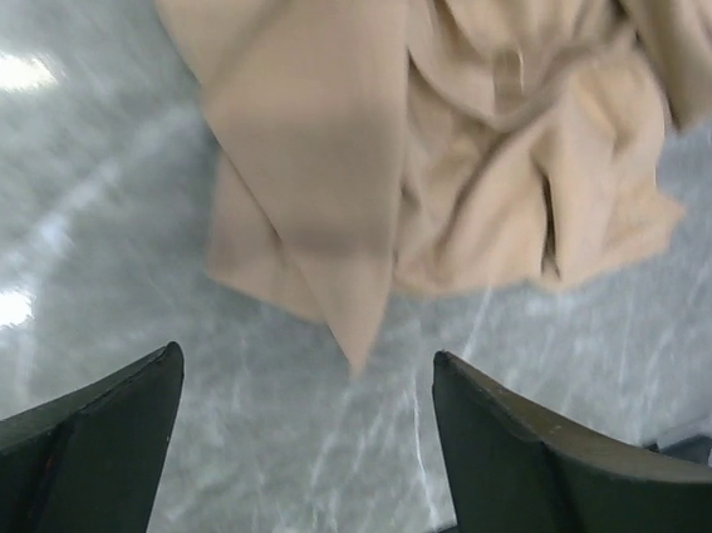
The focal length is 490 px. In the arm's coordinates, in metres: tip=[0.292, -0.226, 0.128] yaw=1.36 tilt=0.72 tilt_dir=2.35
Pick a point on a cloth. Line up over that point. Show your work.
Cloth: pixel (426, 147)
Spot straight below the gripper: (218, 276)
Offset right in the image ~ 0.101 m
Offset up in the image ~ 0.064 m
Image right, in the arm's axes = (cos(yaw), sin(yaw)) = (cos(1.36), sin(1.36)) = (0.209, 0.978)
Image up, in the arm's axes = (-sin(yaw), cos(yaw)) = (-0.978, 0.209)
Move = offset right * image right + offset up * image up = 0.101 * (0.209, 0.978) + 0.064 * (-0.978, 0.209) = (-0.041, 0.112) m
Goal = tip + move = (0.292, -0.226) + (-0.041, 0.112) = (0.251, -0.114) m
Length of the move = sqrt((-0.041)**2 + 0.112**2) = 0.119 m
Lined up before the move (within 0.02 m)? 0.119 >= 0.02, so no
